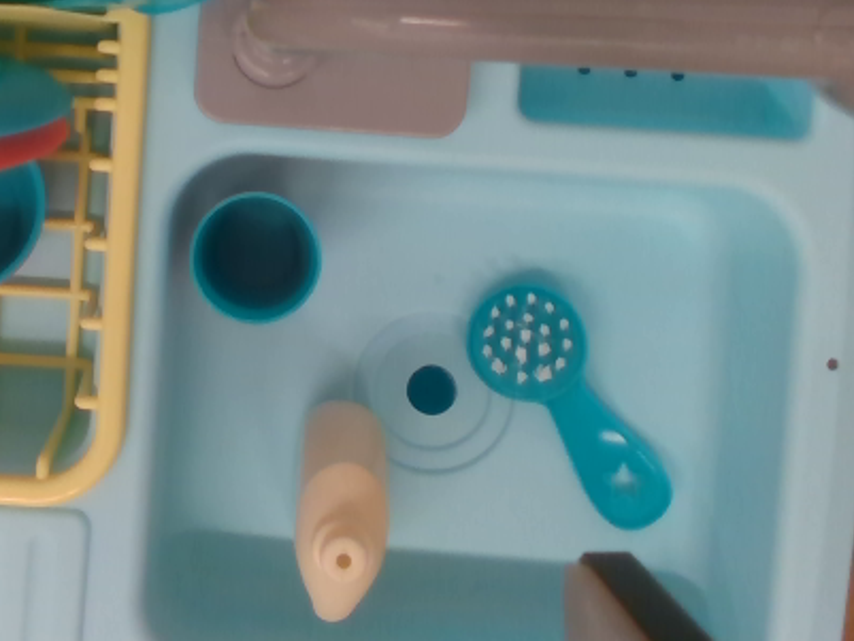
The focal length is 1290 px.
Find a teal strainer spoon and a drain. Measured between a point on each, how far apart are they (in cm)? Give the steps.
Teal strainer spoon: pixel (527, 337), depth ≈ 45.1 cm
Drain: pixel (441, 418), depth ≈ 47.8 cm
Gap across the image ≈ 4.2 cm
Depth gap = 47.8 − 45.1 = 2.7 cm
Distance = √(gap across the image² + depth gap²) = √(4.2² + 2.7²) = 5.0 cm
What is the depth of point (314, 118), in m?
0.40
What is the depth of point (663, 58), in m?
0.23
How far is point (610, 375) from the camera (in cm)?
47.5
